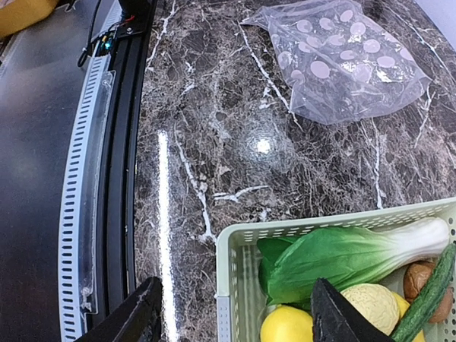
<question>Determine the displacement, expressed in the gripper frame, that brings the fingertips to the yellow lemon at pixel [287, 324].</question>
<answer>4.9 cm right, 15.0 cm down, 6.4 cm forward.</answer>
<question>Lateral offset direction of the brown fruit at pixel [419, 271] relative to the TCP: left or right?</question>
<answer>Right.</answer>
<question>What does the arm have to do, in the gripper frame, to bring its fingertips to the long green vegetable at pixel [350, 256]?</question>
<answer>10.8 cm right, 9.0 cm down, 9.7 cm forward.</answer>
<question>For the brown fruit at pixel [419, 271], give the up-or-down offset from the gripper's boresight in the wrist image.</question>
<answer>13.0 cm down.</answer>
